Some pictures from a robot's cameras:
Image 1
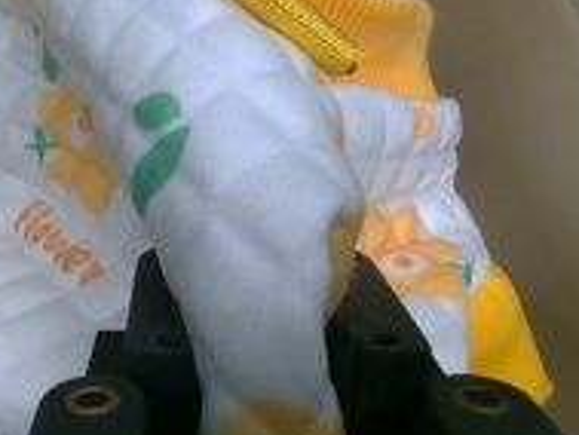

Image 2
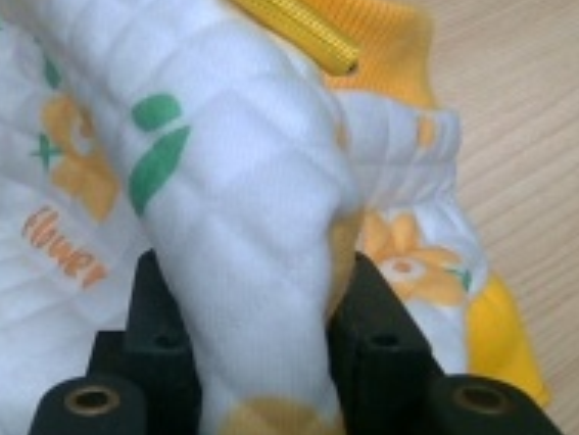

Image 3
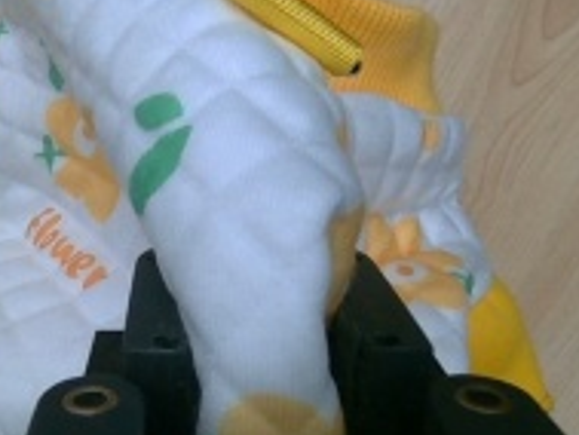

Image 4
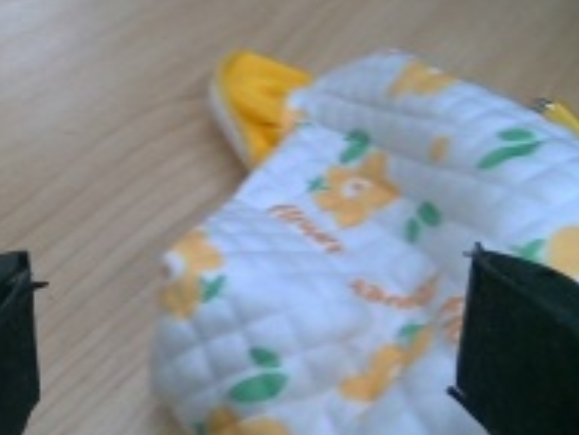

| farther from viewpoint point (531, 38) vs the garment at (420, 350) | Point (531, 38). |
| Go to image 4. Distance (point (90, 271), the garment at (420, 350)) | 11.4 centimetres. |
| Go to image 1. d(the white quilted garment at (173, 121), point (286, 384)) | 3.3 centimetres. |
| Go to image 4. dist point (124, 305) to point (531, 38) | 24.2 centimetres. |
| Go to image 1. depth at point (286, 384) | 7.5 centimetres. |
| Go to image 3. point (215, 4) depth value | 8.9 centimetres. |
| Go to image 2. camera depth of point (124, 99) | 8.2 centimetres. |
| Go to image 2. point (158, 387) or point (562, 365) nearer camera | Point (158, 387). |
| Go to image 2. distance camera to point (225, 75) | 8.1 centimetres. |
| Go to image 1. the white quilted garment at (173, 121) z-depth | 7.7 centimetres. |
